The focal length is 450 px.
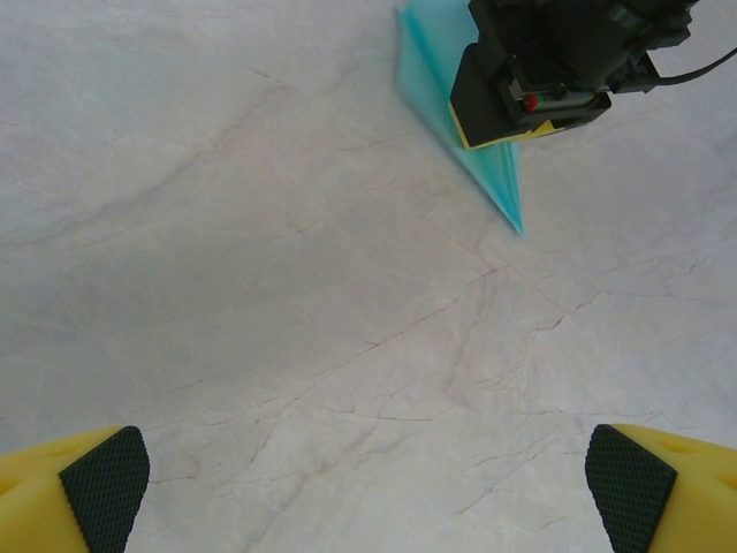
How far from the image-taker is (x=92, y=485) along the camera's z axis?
75 mm

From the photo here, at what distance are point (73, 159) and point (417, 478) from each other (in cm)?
25.6

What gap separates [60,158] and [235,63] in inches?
4.83

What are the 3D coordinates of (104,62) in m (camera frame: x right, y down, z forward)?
(-0.157, -0.131, 0.273)

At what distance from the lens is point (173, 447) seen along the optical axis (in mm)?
215

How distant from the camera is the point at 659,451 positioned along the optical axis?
74 mm

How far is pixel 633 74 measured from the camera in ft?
0.787

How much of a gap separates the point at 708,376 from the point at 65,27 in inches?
18.93

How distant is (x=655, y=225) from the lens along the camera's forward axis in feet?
1.144

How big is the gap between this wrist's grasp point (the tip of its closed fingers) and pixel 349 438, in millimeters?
153

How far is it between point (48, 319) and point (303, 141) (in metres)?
0.174

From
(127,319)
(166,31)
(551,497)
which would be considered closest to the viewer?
(127,319)

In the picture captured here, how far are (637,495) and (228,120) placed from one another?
278 mm

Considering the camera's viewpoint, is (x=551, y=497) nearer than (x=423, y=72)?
Yes

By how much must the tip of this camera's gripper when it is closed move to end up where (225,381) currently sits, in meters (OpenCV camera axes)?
(-0.071, 0.018, 0.138)

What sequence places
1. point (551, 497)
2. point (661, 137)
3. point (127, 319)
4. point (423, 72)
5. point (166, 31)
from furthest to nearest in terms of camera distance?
point (661, 137) > point (423, 72) > point (166, 31) > point (551, 497) > point (127, 319)

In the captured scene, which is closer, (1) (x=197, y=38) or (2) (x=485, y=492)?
(2) (x=485, y=492)

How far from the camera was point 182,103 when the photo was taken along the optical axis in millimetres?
277

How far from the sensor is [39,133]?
24.8 centimetres

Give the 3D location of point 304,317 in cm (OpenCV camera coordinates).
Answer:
(-3.2, 2.2, 25.3)

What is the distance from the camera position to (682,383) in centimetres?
30.5

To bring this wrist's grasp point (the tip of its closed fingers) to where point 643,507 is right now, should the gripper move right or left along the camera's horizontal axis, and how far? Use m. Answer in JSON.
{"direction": "right", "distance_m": 0.047}

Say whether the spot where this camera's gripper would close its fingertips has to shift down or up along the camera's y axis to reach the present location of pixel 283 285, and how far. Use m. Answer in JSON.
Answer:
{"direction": "up", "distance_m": 0.031}

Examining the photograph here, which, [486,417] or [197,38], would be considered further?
[197,38]

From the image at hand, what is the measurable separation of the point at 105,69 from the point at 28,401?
7.66 inches

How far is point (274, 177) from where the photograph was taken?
0.276 metres

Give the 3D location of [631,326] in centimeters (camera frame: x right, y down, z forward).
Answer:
(18.6, 3.4, 31.0)
